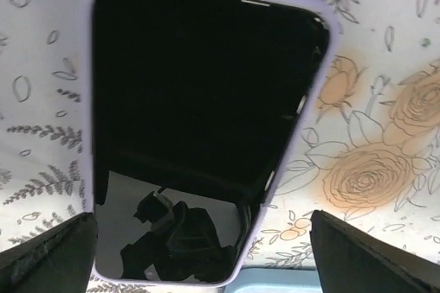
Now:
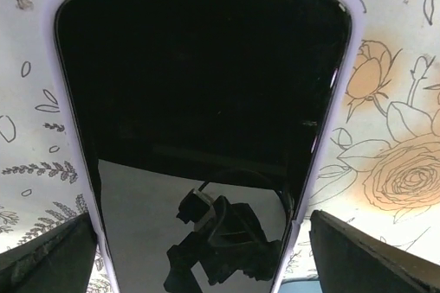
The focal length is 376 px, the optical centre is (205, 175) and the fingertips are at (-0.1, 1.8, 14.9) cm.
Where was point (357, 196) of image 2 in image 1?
[317, 191]
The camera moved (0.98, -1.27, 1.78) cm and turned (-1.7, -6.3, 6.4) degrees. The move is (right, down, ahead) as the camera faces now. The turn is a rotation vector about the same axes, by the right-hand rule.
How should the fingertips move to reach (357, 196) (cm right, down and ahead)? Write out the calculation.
Match in image 1: (317, 191)
Lens distortion: small
With the camera's turn undone = (317, 191) rotated by (1.7, 6.3, -6.4) degrees = (364, 165)
Shift in y = 165 - 196 = -31 px
Pixels from centre = 165 - 175 = -10 px
Depth = (focal length * move down - pixels from centre * move ahead) / shift = (376 * (-1.27) - (-10) * 1.78) / (-31) = (-477.52 - (-17.8)) / (-31) = -459.72 / (-31) = 14.8 cm
Right of the camera = (x - centre x) * depth / focal length = (357 - 205) * 14.8 / 376 = 6.0 cm
Down from the camera = (y - centre y) * depth / focal length = (196 - 175) * 14.8 / 376 = 0.8 cm
Offset = (right, down, depth) - fingertips = (6.0, 0.8, 14.8) - (-0.1, 1.8, 14.9) = (6.1, -1.0, -0.1) cm
Would closing now pinch that exact spot? no
